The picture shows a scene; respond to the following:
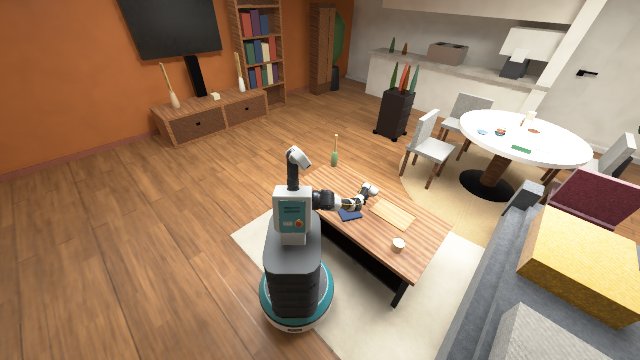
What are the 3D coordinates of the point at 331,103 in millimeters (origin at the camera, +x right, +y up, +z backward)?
(249, 1655, -5002)

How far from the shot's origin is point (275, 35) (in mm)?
3964

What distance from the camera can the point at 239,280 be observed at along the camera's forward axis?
6.397 ft

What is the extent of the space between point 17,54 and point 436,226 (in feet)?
14.845

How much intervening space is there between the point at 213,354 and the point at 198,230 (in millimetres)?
1139

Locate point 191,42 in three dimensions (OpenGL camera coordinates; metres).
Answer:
(-1.902, 2.035, -3.423)

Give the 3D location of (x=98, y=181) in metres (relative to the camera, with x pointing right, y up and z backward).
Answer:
(-2.721, -0.018, -2.841)

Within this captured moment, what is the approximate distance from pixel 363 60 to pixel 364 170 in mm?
4116

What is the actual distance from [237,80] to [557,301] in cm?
490.7

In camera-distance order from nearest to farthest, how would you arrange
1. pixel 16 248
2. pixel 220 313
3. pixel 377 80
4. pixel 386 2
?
1. pixel 220 313
2. pixel 16 248
3. pixel 386 2
4. pixel 377 80

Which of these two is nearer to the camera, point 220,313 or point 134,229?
point 220,313

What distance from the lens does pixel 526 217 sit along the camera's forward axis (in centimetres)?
190.5

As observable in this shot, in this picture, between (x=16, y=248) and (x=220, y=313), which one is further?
(x=16, y=248)

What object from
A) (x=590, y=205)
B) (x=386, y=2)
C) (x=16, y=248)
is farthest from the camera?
(x=386, y=2)

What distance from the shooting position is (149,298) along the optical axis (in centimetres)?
181.6

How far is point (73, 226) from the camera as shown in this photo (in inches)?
91.20

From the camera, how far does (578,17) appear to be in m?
2.915

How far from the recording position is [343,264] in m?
2.079

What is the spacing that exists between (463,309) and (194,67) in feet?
13.947

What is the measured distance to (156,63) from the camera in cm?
333.5

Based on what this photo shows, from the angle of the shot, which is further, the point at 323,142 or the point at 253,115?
the point at 253,115

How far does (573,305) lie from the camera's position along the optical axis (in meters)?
1.367

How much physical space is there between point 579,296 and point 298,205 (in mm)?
1689
